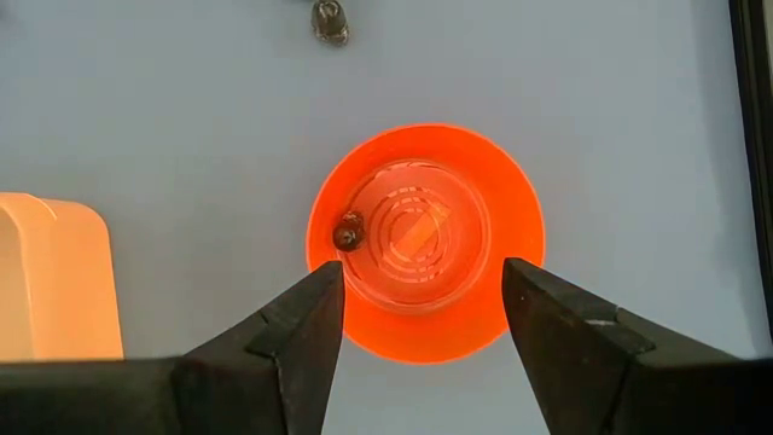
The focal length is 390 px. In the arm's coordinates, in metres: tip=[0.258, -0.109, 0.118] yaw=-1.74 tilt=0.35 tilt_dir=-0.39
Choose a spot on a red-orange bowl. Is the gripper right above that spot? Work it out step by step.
Red-orange bowl: at (422, 242)
Going straight down, the gripper lands at: (386, 244)
Gap right in the image ≈ 0.020 m
Gap up in the image ≈ 0.001 m
Image right, in the arm's axes = (cos(yaw), sin(yaw)) = (cos(-1.74), sin(-1.74)) = (-0.168, -0.986)
Image up, in the arm's axes = (-sin(yaw), cos(yaw)) = (0.986, -0.168)
Move = gap right · image right + gap up · image up = 0.020 · (-0.168, -0.986) + 0.001 · (0.986, -0.168) = (-0.002, -0.020) m
Goal = tip + move = (0.258, -0.109) + (-0.002, -0.020) = (0.256, -0.129) m
Length of the move = √((-0.002)² + (-0.020)²) = 0.02010 m
Lined up (within 0.02 m)? 0.02010 ≥ 0.02, so no
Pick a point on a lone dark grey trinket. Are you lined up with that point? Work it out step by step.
Lone dark grey trinket: at (329, 19)
Going straight down, the gripper lands at: (386, 244)
Gap right in the image ≈ -0.034 m
Gap up in the image ≈ 0.120 m
Image right, in the arm's axes = (cos(yaw), sin(yaw)) = (cos(-1.74), sin(-1.74)) = (-0.168, -0.986)
Image up, in the arm's axes = (-sin(yaw), cos(yaw)) = (0.986, -0.168)
Move = gap right · image right + gap up · image up = -0.034 · (-0.168, -0.986) + 0.120 · (0.986, -0.168) = (0.124, 0.013) m
Goal = tip + move = (0.258, -0.109) + (0.124, 0.013) = (0.382, -0.096) m
Length of the move = √(0.124² + 0.013²) = 0.125 m
Lined up (within 0.02 m)? 0.125 ≥ 0.02, so no
